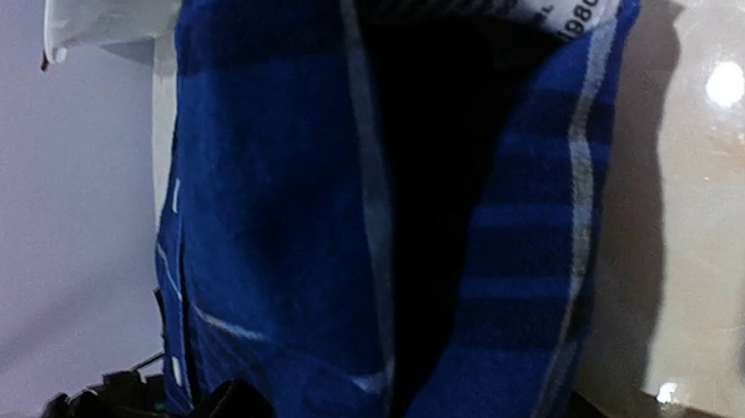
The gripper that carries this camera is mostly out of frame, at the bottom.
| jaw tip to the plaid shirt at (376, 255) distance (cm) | 5 |
